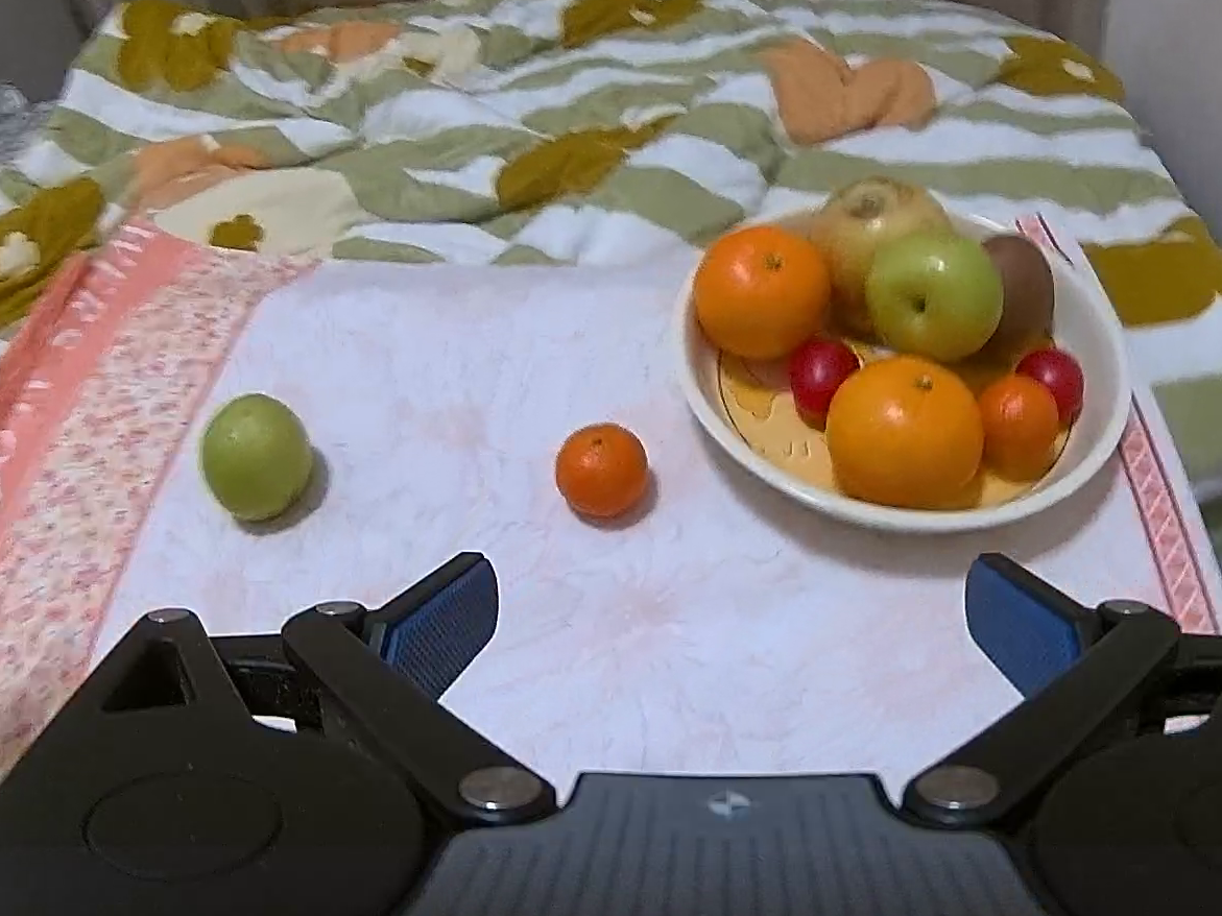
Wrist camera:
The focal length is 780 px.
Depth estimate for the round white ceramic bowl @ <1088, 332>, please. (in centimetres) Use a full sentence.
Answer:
Relative to the camera, the round white ceramic bowl @ <1088, 332> sits at a depth of 33.8 cm.
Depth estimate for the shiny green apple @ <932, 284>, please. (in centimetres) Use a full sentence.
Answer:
Relative to the camera, the shiny green apple @ <932, 284> sits at a depth of 28.5 cm.
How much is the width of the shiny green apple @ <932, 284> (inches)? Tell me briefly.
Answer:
The shiny green apple @ <932, 284> measures 2.1 in across.
